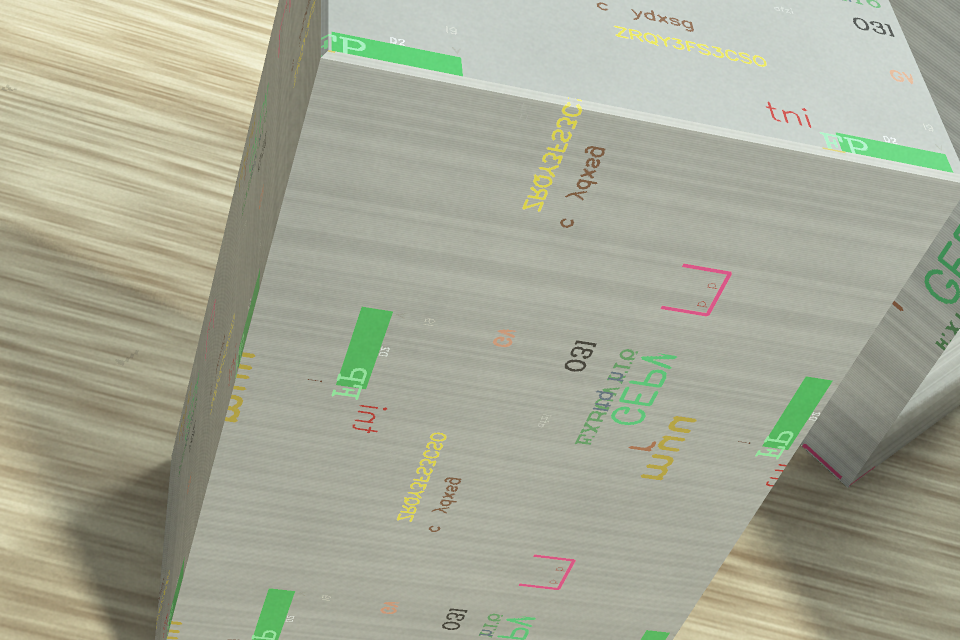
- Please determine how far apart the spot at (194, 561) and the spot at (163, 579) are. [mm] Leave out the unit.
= 47
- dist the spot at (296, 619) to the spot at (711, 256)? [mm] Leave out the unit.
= 106
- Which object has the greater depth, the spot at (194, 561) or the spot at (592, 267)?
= spot at (194, 561)
